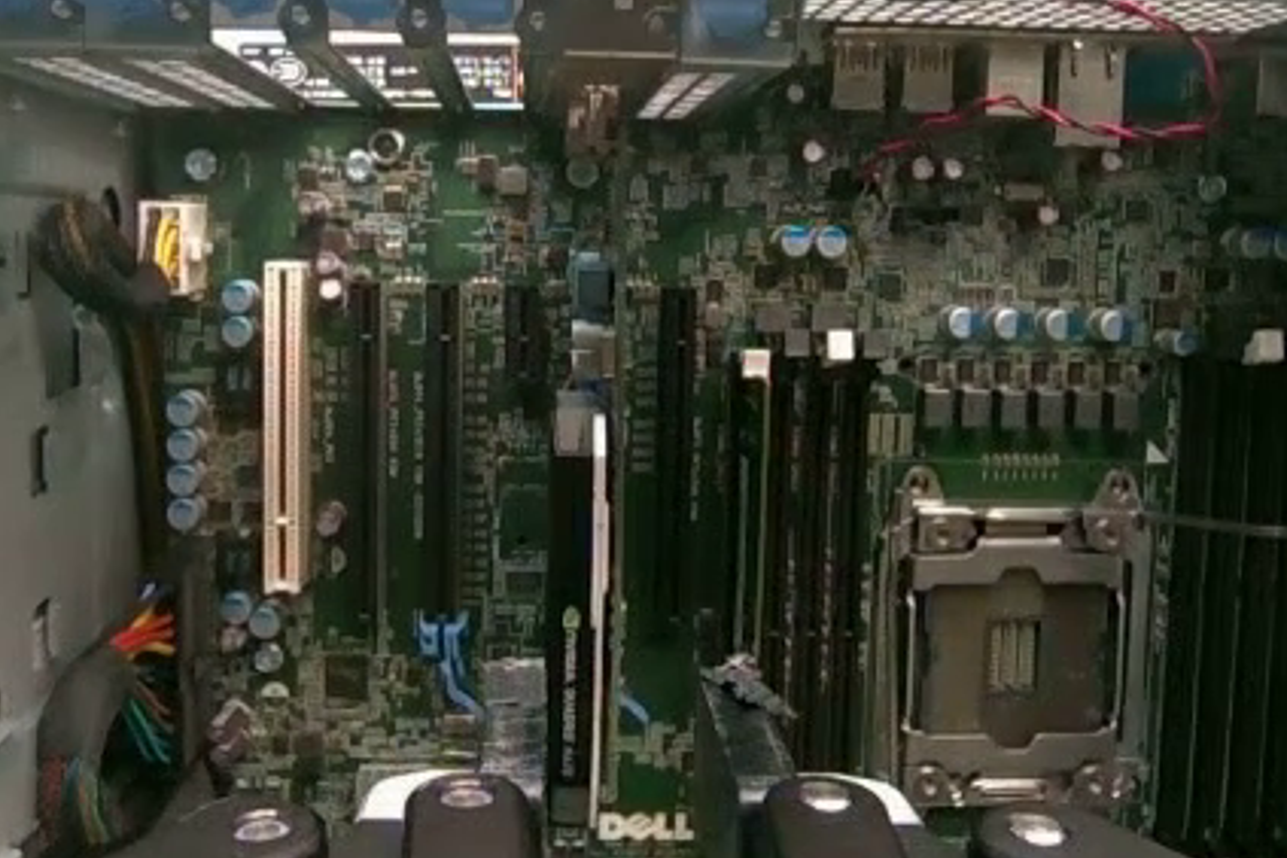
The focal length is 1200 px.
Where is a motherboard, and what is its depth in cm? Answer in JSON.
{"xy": [576, 424], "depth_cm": 25.3}
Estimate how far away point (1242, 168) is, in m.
0.323
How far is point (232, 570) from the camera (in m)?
0.316
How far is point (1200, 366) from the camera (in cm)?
32.4
